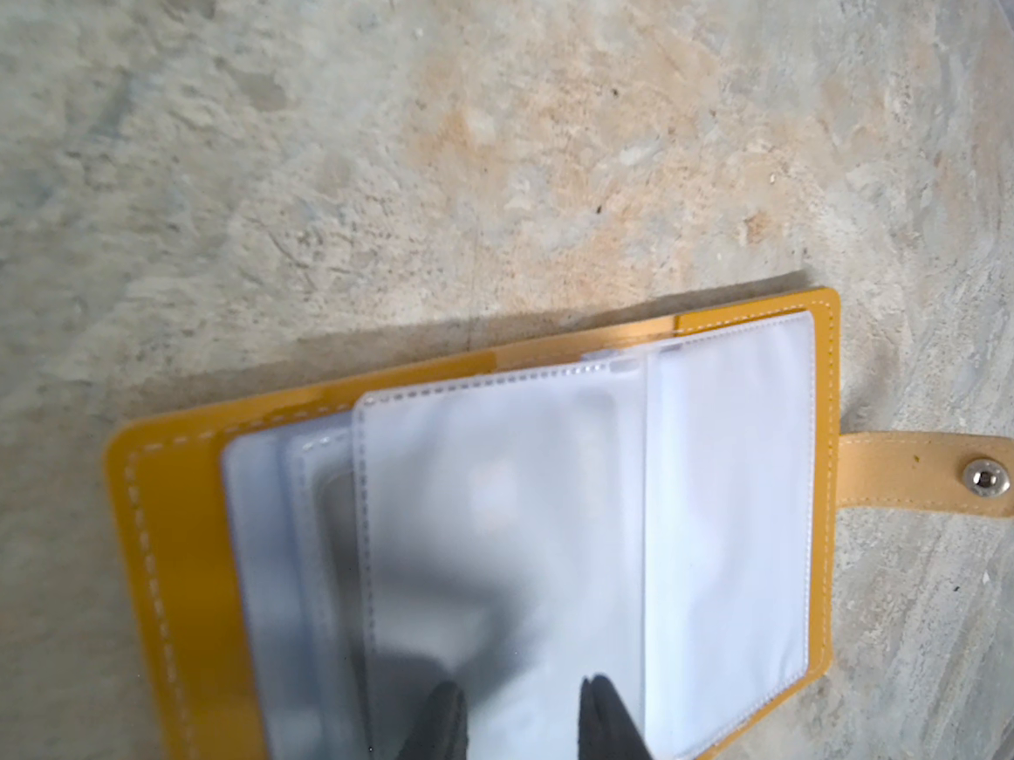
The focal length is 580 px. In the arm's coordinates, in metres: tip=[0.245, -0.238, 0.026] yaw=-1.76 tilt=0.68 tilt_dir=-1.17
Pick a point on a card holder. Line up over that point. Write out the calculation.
Card holder: at (164, 541)
Going straight down, the gripper lands at: (489, 660)
Error right in the picture ≈ -0.048 m
Error up in the picture ≈ 0.032 m
Picture right, in the arm's axes = (cos(yaw), sin(yaw)) = (cos(-1.76), sin(-1.76)) = (-0.188, -0.982)
Picture up, in the arm's axes = (-sin(yaw), cos(yaw)) = (0.982, -0.188)
Move = error right × picture right + error up × picture up = -0.048 × (-0.188, -0.982) + 0.032 × (0.982, -0.188) = (0.040, 0.041) m
Goal = tip + move = (0.245, -0.238) + (0.040, 0.041) = (0.285, -0.197) m
Length of the move = √(0.040² + 0.041²) = 0.057 m
Lined up before moving (within 0.02 m)? 0.057 ≥ 0.02, so no
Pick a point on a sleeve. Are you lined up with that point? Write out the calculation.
Sleeve: at (502, 525)
Going straight down, the gripper lands at: (489, 660)
Error right in the picture ≈ 0.003 m
Error up in the picture ≈ 0.024 m
Picture right, in the arm's axes = (cos(yaw), sin(yaw)) = (cos(-1.76), sin(-1.76)) = (-0.188, -0.982)
Picture up, in the arm's axes = (-sin(yaw), cos(yaw)) = (0.982, -0.188)
Move = error right × picture right + error up × picture up = 0.003 × (-0.188, -0.982) + 0.024 × (0.982, -0.188) = (0.023, -0.007) m
Goal = tip + move = (0.245, -0.238) + (0.023, -0.007) = (0.268, -0.245) m
Length of the move = √(0.023² + (-0.007)²) = 0.024 m
Lined up (within 0.02 m)? 0.024 ≥ 0.02, so no
